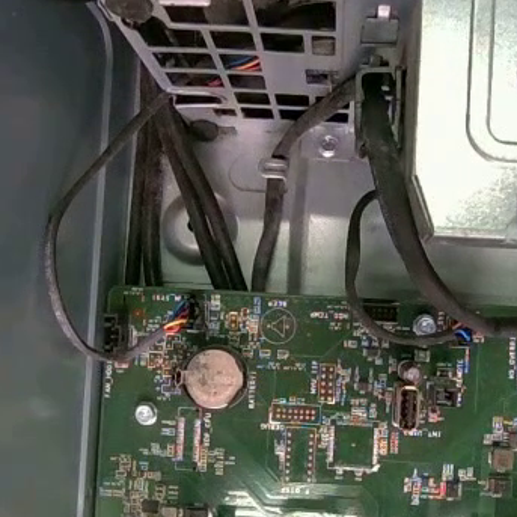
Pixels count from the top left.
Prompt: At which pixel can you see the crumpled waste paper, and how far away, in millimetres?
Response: Can't see any crumpled waste paper

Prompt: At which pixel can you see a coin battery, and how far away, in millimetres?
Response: 213,377, 200 millimetres

